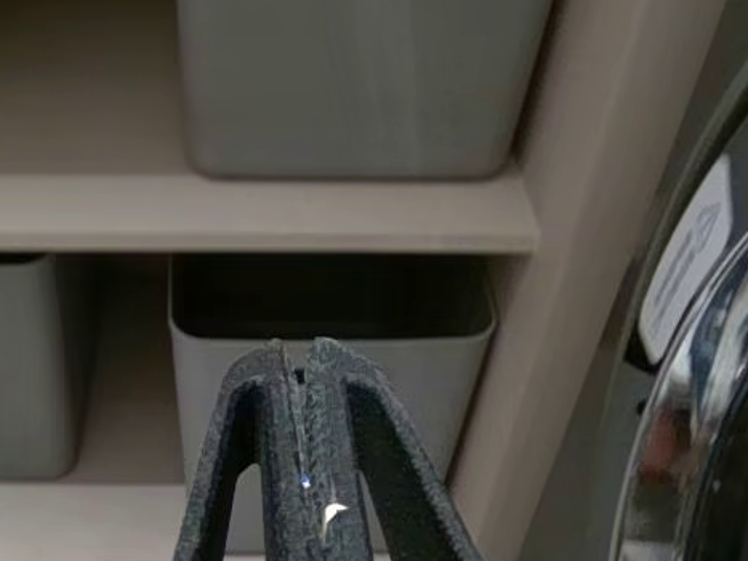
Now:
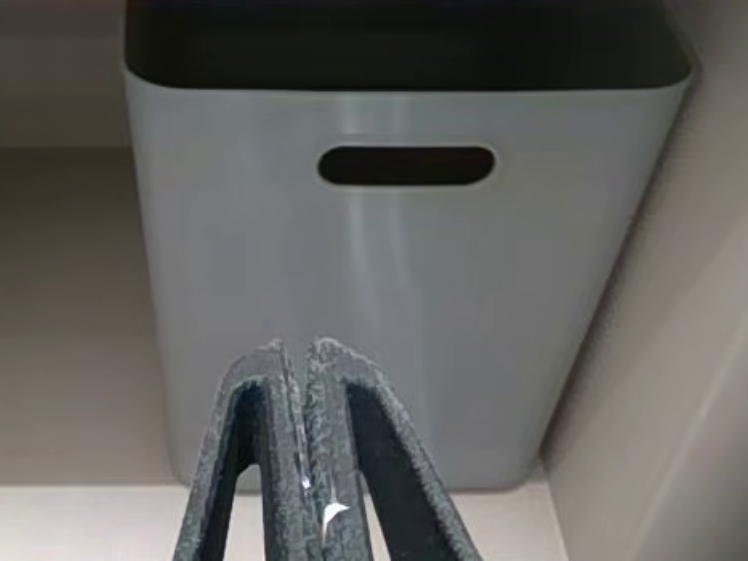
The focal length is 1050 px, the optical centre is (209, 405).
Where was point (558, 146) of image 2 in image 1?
out of view
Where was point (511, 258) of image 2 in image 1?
out of view
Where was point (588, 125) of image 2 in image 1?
out of view
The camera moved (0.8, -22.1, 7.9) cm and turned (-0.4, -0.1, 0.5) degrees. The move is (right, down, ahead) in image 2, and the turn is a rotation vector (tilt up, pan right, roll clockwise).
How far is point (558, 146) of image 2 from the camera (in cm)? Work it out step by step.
Same point in image 1: out of view, so can't triangulate
Depth by eye: about 45.8 cm
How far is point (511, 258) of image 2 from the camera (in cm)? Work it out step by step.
Same point in image 1: out of view, so can't triangulate
Depth by eye: about 50.9 cm
